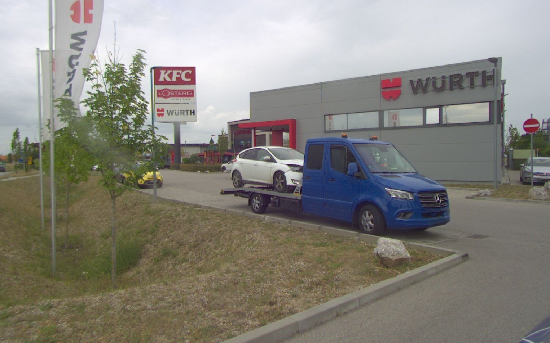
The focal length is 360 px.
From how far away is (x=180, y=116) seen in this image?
68244 millimetres

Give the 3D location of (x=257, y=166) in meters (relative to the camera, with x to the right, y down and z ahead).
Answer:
(-0.60, -0.15, 11.86)

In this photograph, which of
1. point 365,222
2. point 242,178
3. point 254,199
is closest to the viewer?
point 365,222

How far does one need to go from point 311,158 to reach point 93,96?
5.57 meters

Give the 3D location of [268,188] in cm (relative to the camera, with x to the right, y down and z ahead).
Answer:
(-21, 52, 1146)

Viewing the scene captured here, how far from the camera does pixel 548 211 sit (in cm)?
1108

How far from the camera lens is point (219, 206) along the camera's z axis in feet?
44.4

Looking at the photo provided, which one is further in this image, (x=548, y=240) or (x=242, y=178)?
(x=242, y=178)

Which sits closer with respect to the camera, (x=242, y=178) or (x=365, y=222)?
(x=365, y=222)

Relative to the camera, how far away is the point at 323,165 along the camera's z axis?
9.22m

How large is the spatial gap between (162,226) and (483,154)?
17.6 m

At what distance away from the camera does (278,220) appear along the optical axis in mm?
10021

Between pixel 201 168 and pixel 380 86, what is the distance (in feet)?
113

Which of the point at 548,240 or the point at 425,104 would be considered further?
the point at 425,104

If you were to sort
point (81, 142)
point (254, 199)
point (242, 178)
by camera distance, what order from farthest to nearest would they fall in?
point (242, 178) → point (254, 199) → point (81, 142)

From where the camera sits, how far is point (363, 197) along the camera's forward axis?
26.8ft

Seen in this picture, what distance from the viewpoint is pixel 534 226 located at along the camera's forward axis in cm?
905

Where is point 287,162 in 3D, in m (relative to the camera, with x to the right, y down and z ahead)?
(0.35, -0.25, 10.86)

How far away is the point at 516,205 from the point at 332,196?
23.3 feet

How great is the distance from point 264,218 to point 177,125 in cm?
6296

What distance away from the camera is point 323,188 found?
9.24 metres

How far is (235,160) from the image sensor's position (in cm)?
1311

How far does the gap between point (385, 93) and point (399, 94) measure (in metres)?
0.79
